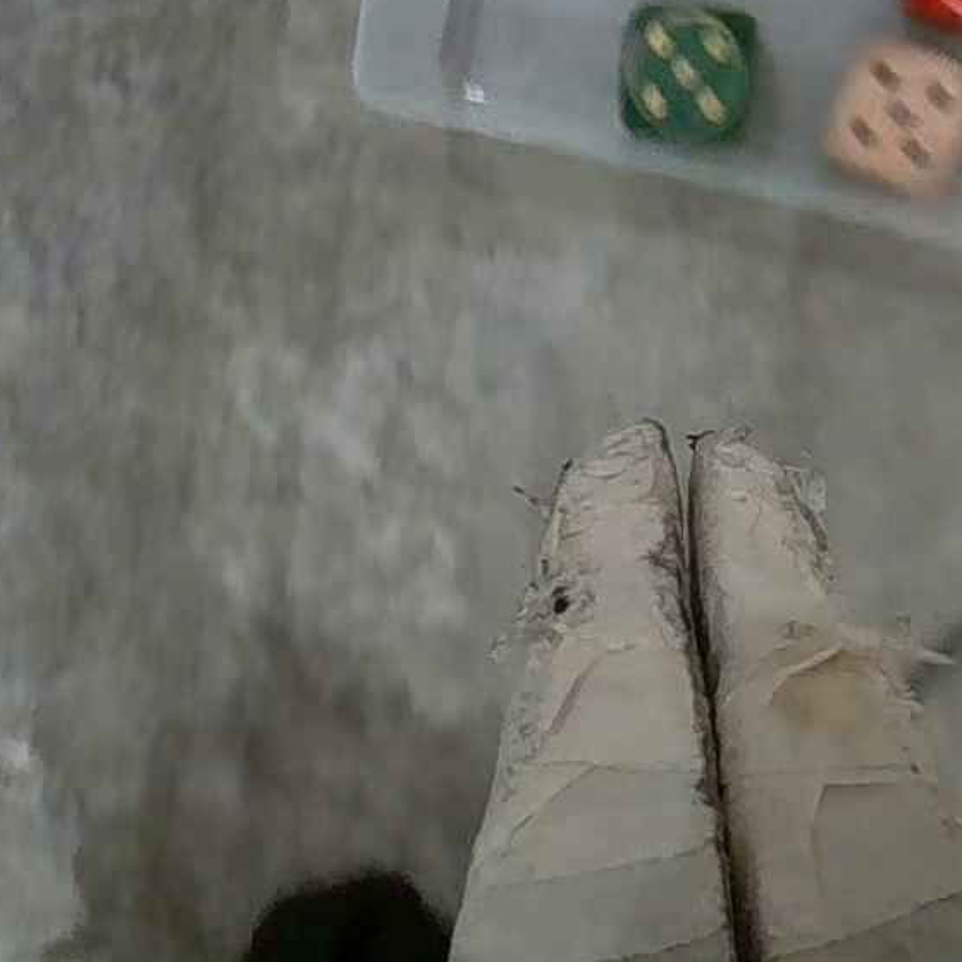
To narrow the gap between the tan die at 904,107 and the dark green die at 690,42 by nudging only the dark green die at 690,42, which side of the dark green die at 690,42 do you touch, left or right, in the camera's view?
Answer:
left
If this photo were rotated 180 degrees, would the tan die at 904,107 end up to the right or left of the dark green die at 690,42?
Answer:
left
